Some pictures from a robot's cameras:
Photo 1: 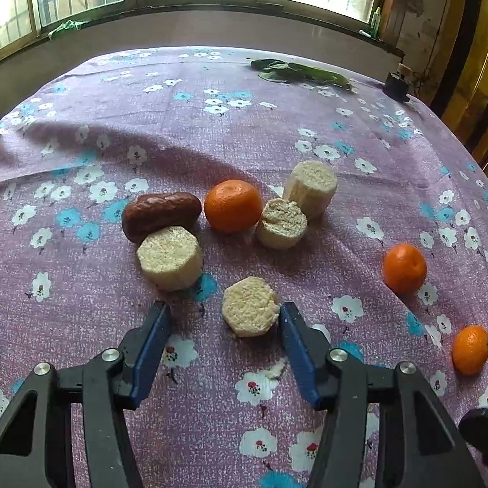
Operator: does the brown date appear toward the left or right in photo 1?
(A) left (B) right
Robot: A
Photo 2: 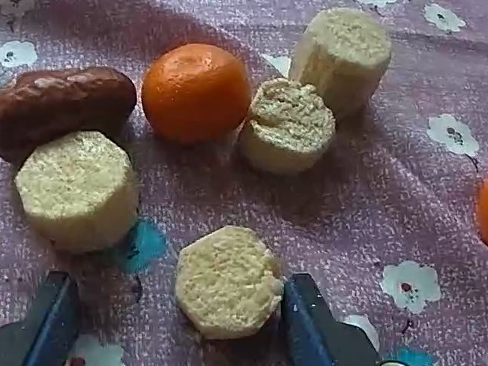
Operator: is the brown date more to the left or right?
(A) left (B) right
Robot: A
